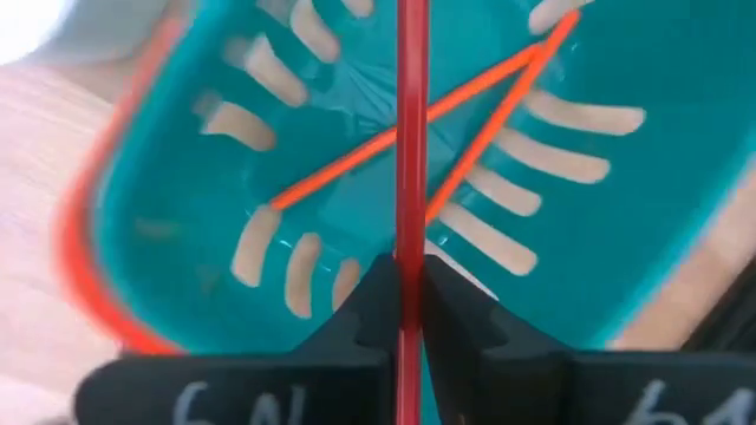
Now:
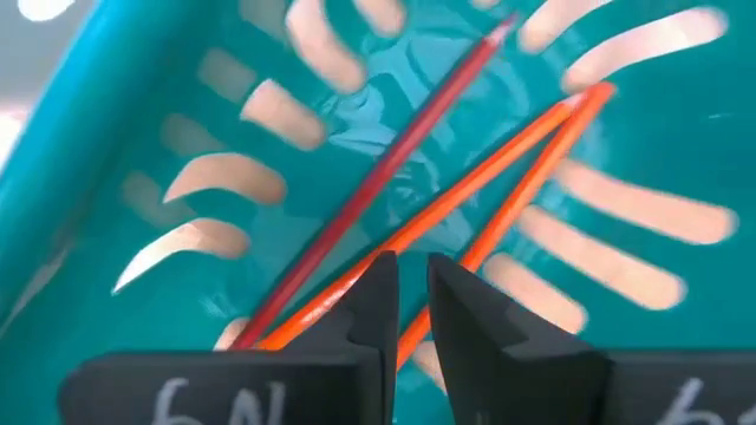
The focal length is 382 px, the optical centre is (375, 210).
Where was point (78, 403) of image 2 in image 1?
on the gripper
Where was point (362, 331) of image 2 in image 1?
on the gripper
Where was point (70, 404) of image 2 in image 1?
on the gripper
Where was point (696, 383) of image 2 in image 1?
on the gripper
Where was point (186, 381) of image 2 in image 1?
on the gripper
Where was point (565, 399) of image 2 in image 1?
on the gripper
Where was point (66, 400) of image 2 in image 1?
on the gripper
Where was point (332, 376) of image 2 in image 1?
on the gripper
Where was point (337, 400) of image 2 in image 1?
on the gripper
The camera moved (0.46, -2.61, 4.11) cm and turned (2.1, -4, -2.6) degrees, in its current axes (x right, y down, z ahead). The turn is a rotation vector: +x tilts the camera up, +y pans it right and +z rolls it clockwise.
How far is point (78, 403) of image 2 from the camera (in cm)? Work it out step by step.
In image 1: it moves with the camera, so can't triangulate
Depth by eye ≈ 3.5 cm
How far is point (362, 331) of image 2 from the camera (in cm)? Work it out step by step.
In image 1: it moves with the camera, so can't triangulate
Depth by eye ≈ 6.2 cm
